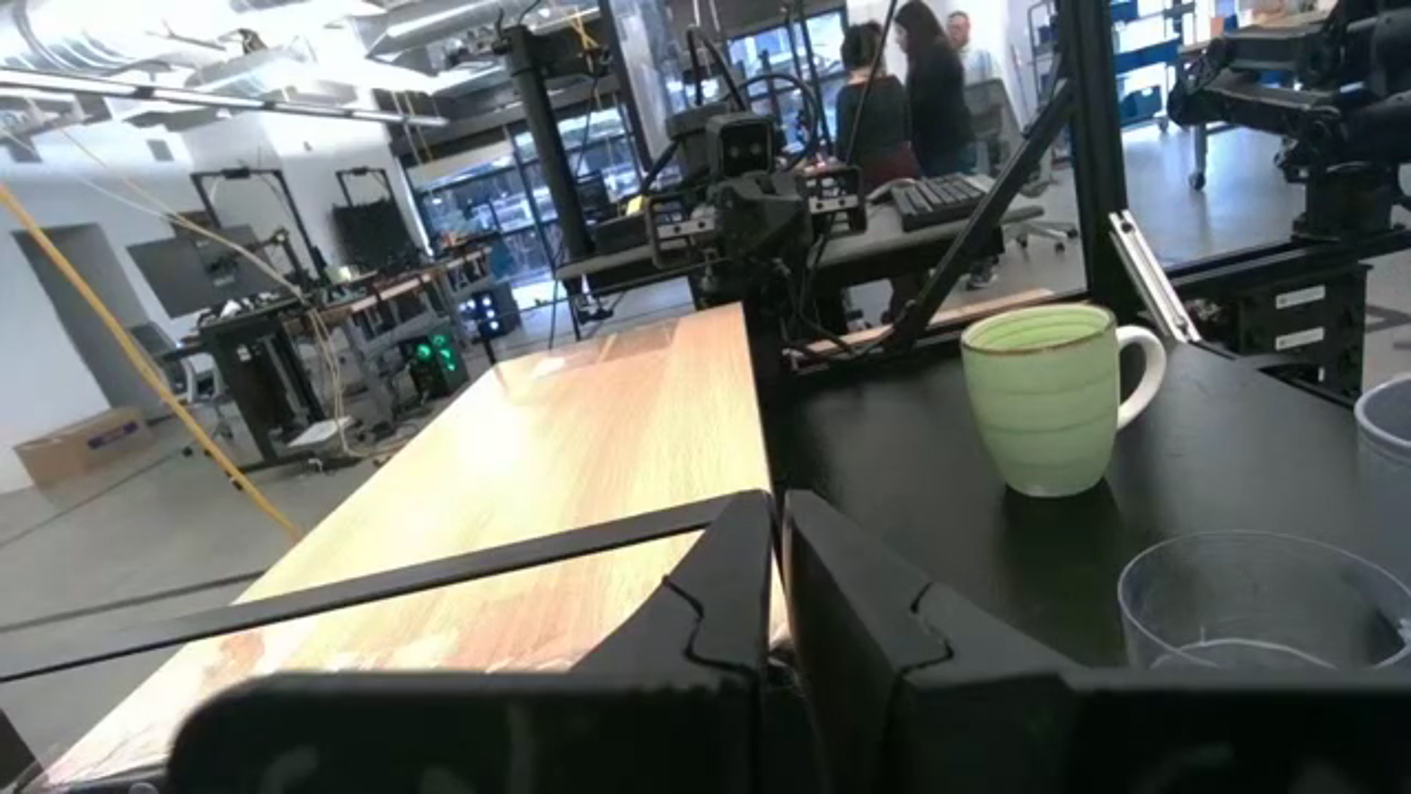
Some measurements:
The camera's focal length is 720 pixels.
Side to side, the width of the cup at column 1041, row 351 is about 0.122m.
